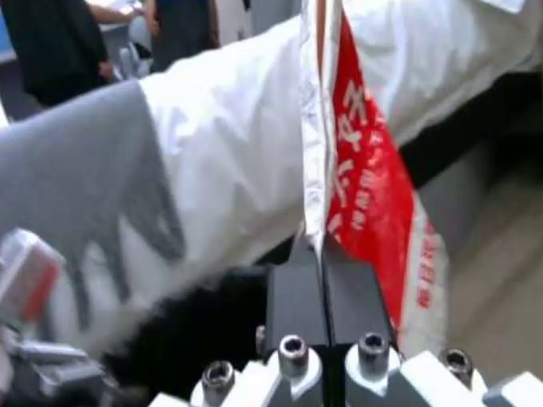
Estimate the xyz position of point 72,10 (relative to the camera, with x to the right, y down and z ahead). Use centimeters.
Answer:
(-117.1, -85.3, 236.1)

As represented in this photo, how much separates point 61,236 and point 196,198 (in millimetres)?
183

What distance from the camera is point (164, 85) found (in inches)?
24.21

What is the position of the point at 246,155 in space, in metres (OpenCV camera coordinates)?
(-0.040, -0.059, 0.643)

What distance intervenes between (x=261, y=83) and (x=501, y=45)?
64.8cm

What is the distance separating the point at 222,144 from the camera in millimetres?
627

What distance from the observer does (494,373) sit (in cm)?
68.4

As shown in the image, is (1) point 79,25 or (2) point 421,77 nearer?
(2) point 421,77

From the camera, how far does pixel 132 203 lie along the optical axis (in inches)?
22.37

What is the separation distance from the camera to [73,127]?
22.01 inches

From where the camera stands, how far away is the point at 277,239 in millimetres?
706

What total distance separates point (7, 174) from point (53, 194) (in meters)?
0.057

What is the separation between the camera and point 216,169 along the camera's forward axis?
62.0 cm

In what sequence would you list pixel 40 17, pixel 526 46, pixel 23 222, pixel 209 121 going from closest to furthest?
pixel 23 222, pixel 209 121, pixel 526 46, pixel 40 17

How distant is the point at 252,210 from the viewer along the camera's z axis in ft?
2.139

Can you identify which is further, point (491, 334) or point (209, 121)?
point (491, 334)

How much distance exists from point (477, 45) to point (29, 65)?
8.154 feet

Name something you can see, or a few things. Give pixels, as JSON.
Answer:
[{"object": "packet", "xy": [368, 190]}]
